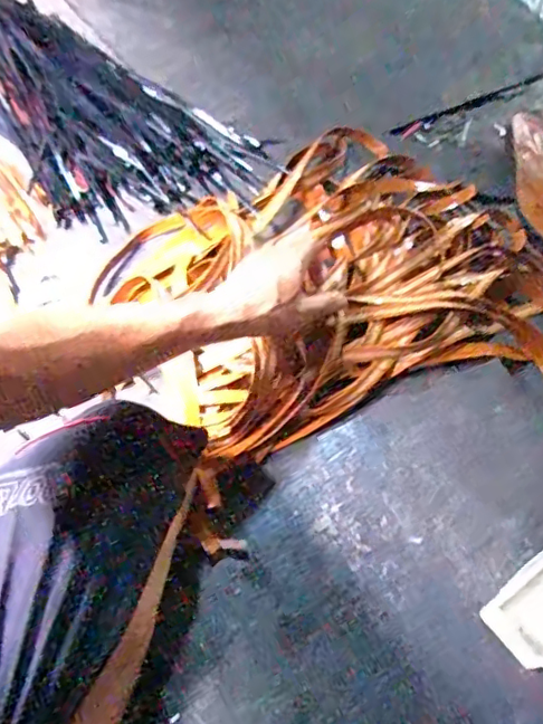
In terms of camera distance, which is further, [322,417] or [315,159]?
[315,159]

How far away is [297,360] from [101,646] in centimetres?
31.3

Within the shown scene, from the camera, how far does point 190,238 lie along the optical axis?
29.11 inches

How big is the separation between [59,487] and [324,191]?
0.475m

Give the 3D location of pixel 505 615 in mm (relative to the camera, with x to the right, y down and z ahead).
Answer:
(200, 216, 516)

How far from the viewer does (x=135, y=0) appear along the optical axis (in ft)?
3.925

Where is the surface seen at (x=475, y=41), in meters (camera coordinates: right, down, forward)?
(0.347, -0.541, 1.065)

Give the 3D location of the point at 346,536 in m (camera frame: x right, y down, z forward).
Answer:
(0.071, 0.164, 0.577)

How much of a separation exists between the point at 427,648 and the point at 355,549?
104mm

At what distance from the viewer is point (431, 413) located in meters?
0.640

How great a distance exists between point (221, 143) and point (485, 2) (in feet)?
1.916

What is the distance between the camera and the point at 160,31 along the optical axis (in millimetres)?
1245

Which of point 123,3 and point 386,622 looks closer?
point 386,622

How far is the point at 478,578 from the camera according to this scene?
0.552 m

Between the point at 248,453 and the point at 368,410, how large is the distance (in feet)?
0.429

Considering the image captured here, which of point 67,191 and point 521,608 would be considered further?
point 67,191

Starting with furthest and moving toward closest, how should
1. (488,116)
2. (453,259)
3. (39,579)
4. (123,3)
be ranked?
(123,3) > (488,116) > (453,259) > (39,579)

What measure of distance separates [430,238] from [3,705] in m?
0.614

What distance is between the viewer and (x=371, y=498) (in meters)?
0.595

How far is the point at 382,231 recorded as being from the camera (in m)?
0.726

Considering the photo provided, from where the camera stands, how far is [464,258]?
72.0cm

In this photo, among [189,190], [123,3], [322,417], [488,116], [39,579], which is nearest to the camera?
[39,579]

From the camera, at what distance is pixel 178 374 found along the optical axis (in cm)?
67.2
